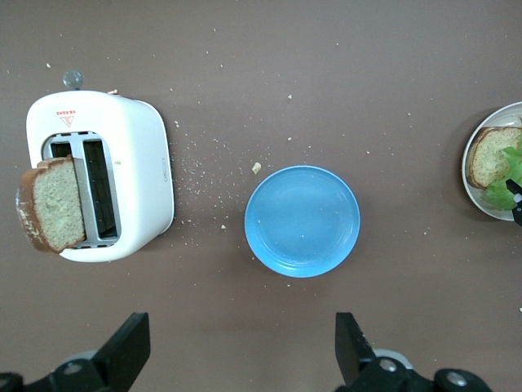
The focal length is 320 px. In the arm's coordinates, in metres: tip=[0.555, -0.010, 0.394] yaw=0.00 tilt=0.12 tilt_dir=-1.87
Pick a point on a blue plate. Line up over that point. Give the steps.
Blue plate: at (302, 216)
Spot straight below the gripper: (265, 190)
Offset right in the image: about 0.063 m
Offset up in the image: about -0.048 m
Image right, in the arm's axes = (cos(yaw), sin(yaw)) = (cos(0.00), sin(0.00)) = (1.000, 0.000)
Image up, in the arm's axes = (-sin(yaw), cos(yaw)) = (0.000, 1.000)
Move = offset right * image right + offset up * image up = 0.063 * (1.000, 0.000) + (-0.048) * (0.000, 1.000) = (0.063, -0.048) m
New position = tip + move = (0.555, -0.010) + (0.063, -0.048) = (0.618, -0.058) m
Distance to move = sqrt(0.063^2 + (-0.048)^2) = 0.079 m
Lined up already (within 0.02 m)? 0.079 >= 0.02, so no
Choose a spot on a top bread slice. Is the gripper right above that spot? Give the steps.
Top bread slice: at (47, 195)
Spot straight below the gripper: (265, 190)
Offset right in the image: about -0.238 m
Offset up in the image: about 0.032 m
Image right, in the arm's axes = (cos(yaw), sin(yaw)) = (cos(0.00), sin(0.00)) = (1.000, 0.000)
Image up, in the arm's axes = (-sin(yaw), cos(yaw)) = (0.000, 1.000)
Move = offset right * image right + offset up * image up = -0.238 * (1.000, 0.000) + 0.032 * (0.000, 1.000) = (-0.238, 0.032) m
New position = tip + move = (0.555, -0.010) + (-0.238, 0.032) = (0.317, 0.022) m
Distance to move = sqrt((-0.238)^2 + 0.032^2) = 0.240 m
Lined up (within 0.02 m)? 0.240 >= 0.02, so no
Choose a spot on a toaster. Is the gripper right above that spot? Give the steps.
Toaster: at (112, 135)
Spot straight below the gripper: (265, 190)
Offset right in the image: about -0.182 m
Offset up in the image: about 0.097 m
Image right, in the arm's axes = (cos(yaw), sin(yaw)) = (cos(0.00), sin(0.00)) = (1.000, 0.000)
Image up, in the arm's axes = (-sin(yaw), cos(yaw)) = (0.000, 1.000)
Move = offset right * image right + offset up * image up = -0.182 * (1.000, 0.000) + 0.097 * (0.000, 1.000) = (-0.182, 0.097) m
New position = tip + move = (0.555, -0.010) + (-0.182, 0.097) = (0.373, 0.087) m
Distance to move = sqrt((-0.182)^2 + 0.097^2) = 0.206 m
Lined up (within 0.02 m)? 0.206 >= 0.02, so no
